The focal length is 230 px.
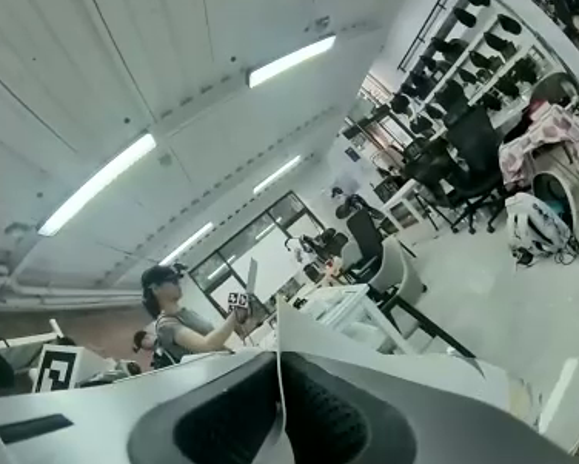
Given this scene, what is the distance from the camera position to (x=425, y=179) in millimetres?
2310

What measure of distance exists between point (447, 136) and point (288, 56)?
6.072 feet

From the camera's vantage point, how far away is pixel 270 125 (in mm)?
3586

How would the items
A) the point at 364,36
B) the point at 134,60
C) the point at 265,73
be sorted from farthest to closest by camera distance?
the point at 364,36 → the point at 265,73 → the point at 134,60

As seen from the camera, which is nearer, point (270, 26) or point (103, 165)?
point (103, 165)

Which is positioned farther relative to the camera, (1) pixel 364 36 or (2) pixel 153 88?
(1) pixel 364 36

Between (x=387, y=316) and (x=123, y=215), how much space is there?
10.414 feet

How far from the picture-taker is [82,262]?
263.3cm

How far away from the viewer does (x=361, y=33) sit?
2.810 meters

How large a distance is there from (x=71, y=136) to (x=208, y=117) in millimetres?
1466

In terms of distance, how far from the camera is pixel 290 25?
2071 mm

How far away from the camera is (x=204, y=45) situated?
5.461ft

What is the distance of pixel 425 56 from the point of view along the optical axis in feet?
7.408

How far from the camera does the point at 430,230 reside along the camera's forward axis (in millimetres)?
3226

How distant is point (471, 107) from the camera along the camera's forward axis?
1849 mm

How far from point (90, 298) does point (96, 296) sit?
0.479 ft

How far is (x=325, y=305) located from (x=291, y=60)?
2.338 m

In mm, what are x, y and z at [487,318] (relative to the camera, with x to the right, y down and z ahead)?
(1256, 533, 1172)

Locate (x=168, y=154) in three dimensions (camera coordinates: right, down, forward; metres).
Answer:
(-1.419, -0.920, 2.486)

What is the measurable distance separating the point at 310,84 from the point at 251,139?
1259 millimetres

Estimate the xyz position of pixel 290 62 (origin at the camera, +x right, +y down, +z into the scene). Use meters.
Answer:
(0.021, -1.733, 2.089)

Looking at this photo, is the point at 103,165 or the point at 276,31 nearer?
the point at 103,165

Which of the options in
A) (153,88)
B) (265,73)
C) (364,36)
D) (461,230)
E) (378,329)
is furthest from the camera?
(364,36)
